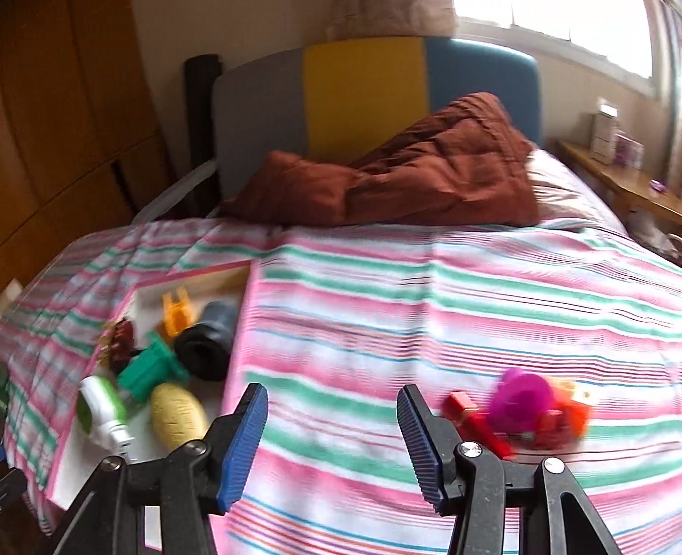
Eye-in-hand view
The range from the camera to the spot at (541, 390) is 17 cm.
The spot at (546, 169) is at a depth of 51 cm.
Of the spot at (496, 335) and the spot at (210, 179), the one sitting further away is the spot at (210, 179).
Straight-line distance, the spot at (501, 457) to the spot at (546, 169): 61 cm.
The estimated depth of the spot at (501, 457) from the camera is 15 cm.
Seen from the camera, the spot at (279, 517) lies at a depth of 15 cm.
The spot at (279, 517) lies at a distance from the spot at (210, 179) of about 113 cm.
The photo places the spot at (123, 502) at a depth of 4 cm.
